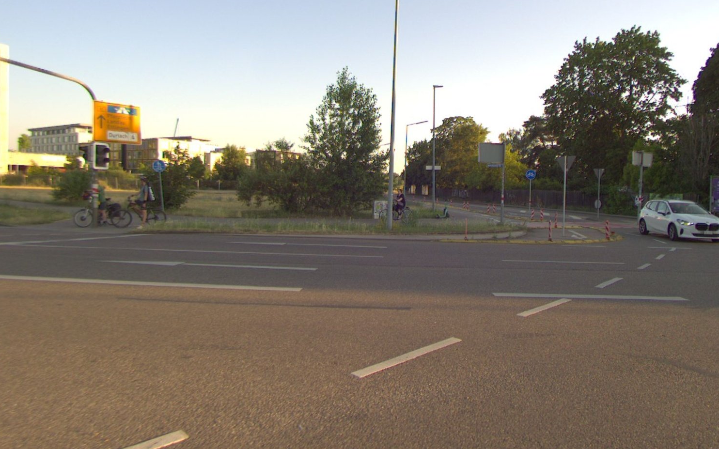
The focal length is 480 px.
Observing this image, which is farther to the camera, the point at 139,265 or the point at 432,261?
the point at 432,261

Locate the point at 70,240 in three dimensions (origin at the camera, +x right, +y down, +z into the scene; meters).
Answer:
(-8.23, 0.43, 14.34)

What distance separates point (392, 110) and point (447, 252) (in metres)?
7.87

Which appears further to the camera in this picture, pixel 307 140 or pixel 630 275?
pixel 307 140

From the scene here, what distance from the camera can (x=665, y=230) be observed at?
1909 cm

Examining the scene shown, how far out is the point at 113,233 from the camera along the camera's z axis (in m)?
17.2

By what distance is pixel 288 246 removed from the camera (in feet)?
42.7

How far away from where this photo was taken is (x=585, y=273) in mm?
9326

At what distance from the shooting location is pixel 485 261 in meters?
10.8

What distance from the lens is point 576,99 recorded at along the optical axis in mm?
58831

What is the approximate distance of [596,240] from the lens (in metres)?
16.8

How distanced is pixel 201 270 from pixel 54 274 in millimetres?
2328

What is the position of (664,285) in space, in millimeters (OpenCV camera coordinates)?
(5304, 1021, 8113)

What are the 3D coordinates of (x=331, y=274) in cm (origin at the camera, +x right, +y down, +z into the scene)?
(-51, 88, 893)

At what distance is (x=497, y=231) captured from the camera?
63.8 ft

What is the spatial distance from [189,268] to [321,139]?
18.2 metres

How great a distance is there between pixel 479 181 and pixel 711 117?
3386 cm

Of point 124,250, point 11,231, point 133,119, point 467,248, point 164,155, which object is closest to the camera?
point 124,250

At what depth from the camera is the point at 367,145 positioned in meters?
25.3

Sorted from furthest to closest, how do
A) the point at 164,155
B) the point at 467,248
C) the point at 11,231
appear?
the point at 164,155, the point at 11,231, the point at 467,248

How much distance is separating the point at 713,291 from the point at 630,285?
1.20m

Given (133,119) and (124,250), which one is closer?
(124,250)

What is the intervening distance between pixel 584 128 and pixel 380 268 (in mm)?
48834
